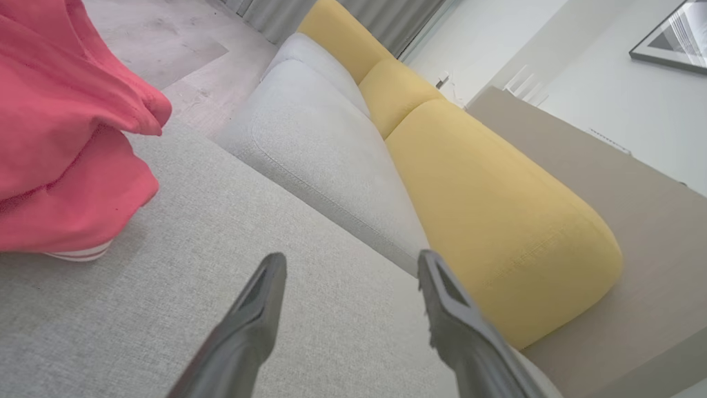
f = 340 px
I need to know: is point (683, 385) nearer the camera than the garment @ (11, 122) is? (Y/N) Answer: N
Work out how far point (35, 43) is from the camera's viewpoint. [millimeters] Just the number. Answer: 157
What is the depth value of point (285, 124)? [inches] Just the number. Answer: 29.1
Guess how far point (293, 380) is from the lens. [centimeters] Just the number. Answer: 23.8
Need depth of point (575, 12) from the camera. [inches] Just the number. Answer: 69.9
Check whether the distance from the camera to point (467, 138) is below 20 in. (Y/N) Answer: N
